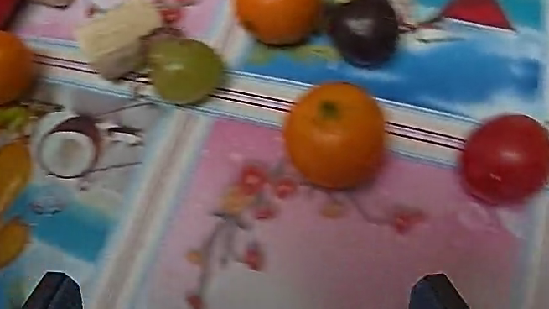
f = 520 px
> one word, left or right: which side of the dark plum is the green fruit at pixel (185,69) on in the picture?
left
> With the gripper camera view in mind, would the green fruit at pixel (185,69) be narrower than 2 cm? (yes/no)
No.
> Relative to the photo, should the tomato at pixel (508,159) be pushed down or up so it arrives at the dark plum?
up
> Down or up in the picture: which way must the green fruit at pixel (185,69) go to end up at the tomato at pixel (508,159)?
down
